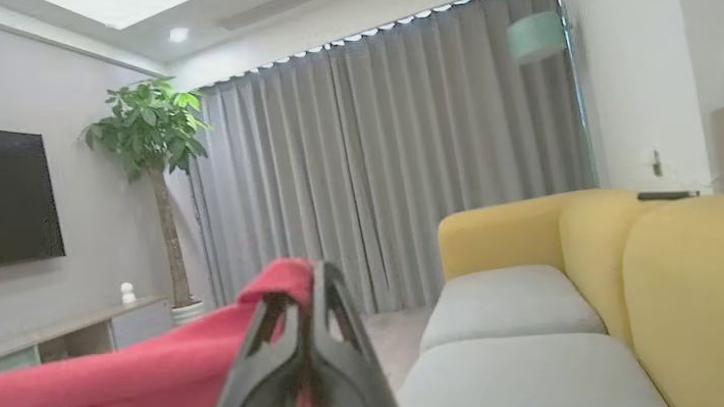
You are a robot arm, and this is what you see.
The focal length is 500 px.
How far into the scene is pixel (95,230), counting from the camera? Round it. approximately 3.0 meters
depth of pixel (457,117)
Round it. approximately 3.6 meters
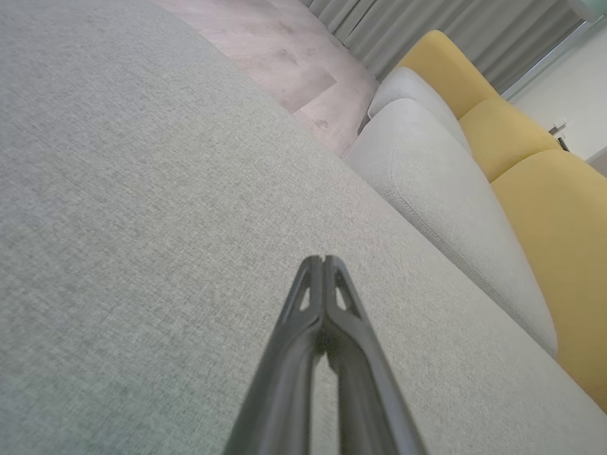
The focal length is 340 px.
How far into the scene is pixel (153,145), counting from the camera? Round it. approximately 0.2 meters
depth of pixel (464,125)
Round it. approximately 2.3 meters
